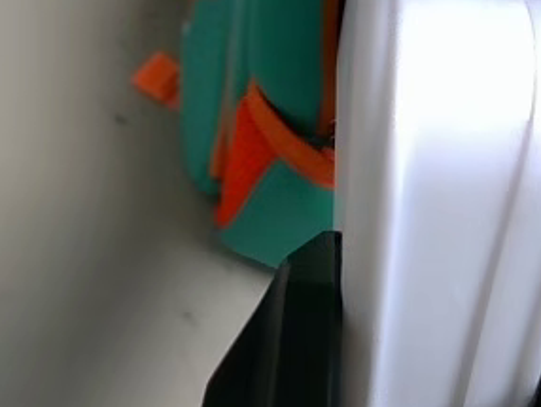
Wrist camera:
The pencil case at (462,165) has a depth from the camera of 78 mm.
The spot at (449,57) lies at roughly 76 mm from the camera.
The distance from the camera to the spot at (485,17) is 78 mm.
